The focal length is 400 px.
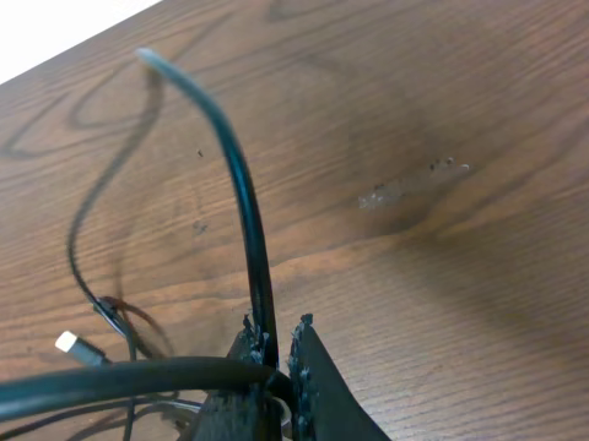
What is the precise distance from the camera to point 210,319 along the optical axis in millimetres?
307

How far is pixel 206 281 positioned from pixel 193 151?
0.121 meters

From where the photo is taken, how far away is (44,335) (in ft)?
1.110

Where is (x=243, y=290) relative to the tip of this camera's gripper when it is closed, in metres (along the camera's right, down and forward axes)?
(-0.033, 0.020, 0.211)

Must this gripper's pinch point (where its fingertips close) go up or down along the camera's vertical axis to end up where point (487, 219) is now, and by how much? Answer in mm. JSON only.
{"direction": "up", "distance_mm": 35}

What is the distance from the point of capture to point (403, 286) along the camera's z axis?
280 mm

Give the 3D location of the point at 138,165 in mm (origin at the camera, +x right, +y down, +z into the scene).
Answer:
(-149, -52, 368)

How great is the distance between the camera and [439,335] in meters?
0.266

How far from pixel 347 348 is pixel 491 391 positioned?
0.089 m

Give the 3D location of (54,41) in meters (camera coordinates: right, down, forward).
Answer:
(-0.275, -0.206, 0.433)

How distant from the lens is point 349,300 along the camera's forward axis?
286 mm

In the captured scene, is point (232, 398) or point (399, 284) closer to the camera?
point (232, 398)

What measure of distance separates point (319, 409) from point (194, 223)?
0.950 feet

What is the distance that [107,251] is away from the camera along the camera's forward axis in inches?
13.70

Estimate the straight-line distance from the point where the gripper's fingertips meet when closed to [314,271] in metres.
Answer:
0.204

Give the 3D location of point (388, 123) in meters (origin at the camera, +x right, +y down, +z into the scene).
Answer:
(0.073, -0.077, 0.319)

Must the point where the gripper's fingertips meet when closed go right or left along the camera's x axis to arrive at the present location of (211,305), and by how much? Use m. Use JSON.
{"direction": "left", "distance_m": 0.058}

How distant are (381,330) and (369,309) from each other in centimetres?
1.5

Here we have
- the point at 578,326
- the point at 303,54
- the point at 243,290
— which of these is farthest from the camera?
the point at 303,54

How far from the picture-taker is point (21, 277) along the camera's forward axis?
36.4cm

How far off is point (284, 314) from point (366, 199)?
106 mm

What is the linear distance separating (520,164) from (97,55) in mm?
429

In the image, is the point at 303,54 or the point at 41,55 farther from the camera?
the point at 41,55

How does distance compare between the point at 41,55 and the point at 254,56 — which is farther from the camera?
the point at 41,55

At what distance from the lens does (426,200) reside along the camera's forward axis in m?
0.293

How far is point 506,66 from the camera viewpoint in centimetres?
30.9

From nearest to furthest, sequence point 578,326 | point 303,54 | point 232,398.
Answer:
1. point 232,398
2. point 578,326
3. point 303,54
